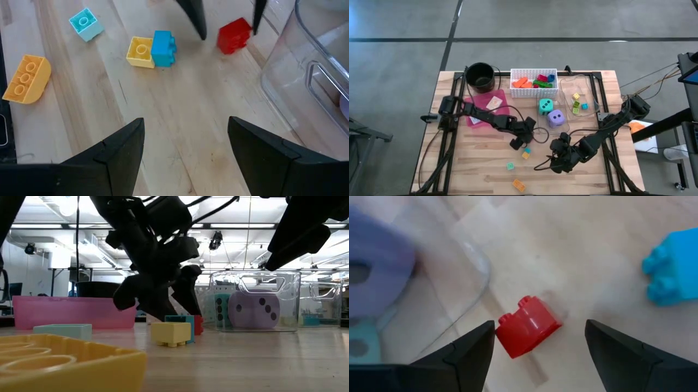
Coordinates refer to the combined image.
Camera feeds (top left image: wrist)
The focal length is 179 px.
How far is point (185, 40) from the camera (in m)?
0.238
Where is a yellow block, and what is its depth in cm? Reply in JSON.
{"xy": [139, 51], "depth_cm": 21.9}
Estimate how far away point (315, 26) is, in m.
0.221
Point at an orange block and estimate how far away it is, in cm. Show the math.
Pixel: (25, 79)
Endpoints: (18, 102), (41, 56)
Apparent size = √((41 − 18)² + (102 − 56)²) = 51 px
True size ≈ 6.4 cm
Distance from the camera = focal length × true size ÷ apparent size = 179 × 6.4 ÷ 51 = 22.5 cm
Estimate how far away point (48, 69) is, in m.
0.239
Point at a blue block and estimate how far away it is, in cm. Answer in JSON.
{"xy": [162, 48], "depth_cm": 20.4}
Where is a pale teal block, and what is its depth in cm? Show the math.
Pixel: (85, 24)
Endpoints: (77, 13), (94, 36)
Apparent size = √((94 − 77)² + (36 − 13)²) = 29 px
True size ≈ 3.8 cm
Distance from the camera = focal length × true size ÷ apparent size = 179 × 3.8 ÷ 29 = 23.5 cm
